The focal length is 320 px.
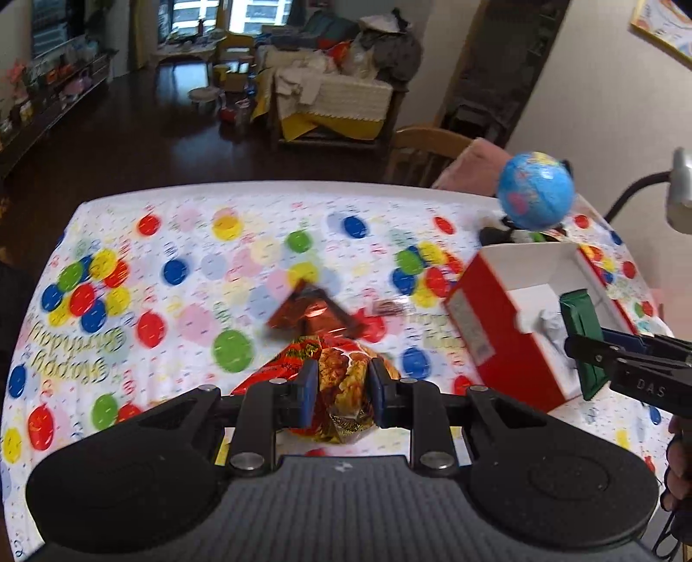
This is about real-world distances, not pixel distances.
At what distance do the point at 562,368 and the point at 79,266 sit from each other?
2.454ft

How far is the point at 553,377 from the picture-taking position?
0.274 m

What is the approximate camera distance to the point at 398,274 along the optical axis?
1.531 ft

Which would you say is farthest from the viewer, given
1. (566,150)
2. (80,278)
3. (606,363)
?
(566,150)

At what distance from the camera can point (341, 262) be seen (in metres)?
0.458

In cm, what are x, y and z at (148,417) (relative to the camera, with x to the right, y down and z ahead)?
(-5.4, 3.6, 7.3)

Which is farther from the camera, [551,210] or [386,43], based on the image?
[386,43]

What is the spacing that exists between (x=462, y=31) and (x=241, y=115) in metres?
1.622

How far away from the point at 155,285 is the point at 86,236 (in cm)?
17.8

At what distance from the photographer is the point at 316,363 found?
5.21 inches

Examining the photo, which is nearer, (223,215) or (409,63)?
(223,215)

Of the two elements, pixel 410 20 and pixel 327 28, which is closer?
pixel 410 20

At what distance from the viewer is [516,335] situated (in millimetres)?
323

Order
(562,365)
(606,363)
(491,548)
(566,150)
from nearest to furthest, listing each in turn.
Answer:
(491,548)
(606,363)
(562,365)
(566,150)

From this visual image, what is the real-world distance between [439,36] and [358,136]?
904 millimetres

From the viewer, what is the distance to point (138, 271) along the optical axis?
0.373 m

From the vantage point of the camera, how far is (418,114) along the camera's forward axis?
2.001 meters

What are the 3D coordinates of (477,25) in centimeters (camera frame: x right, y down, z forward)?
(88.4, -172.5, 145.4)

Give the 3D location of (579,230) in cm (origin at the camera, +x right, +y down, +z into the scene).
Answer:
(61.5, -15.1, 66.5)

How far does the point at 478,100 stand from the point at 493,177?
2.952 metres

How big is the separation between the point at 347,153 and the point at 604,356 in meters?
2.191

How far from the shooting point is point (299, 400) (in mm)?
100

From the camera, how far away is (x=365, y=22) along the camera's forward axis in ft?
5.083
